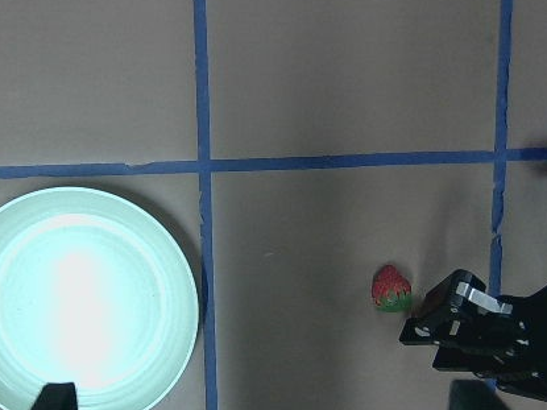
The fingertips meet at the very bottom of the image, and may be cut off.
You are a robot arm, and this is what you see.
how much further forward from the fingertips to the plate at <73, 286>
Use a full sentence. The remaining forward travel before the fingers are even with the plate at <73, 286> is 331 millimeters.
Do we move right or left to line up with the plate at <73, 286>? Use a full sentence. To line up with the plate at <73, 286>, the gripper must shift left.
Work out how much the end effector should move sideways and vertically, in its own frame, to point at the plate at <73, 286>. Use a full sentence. In the gripper frame, pointing the fingers straight at the plate at <73, 286> calls for a shift of 136 millimeters to the left and 59 millimeters down.
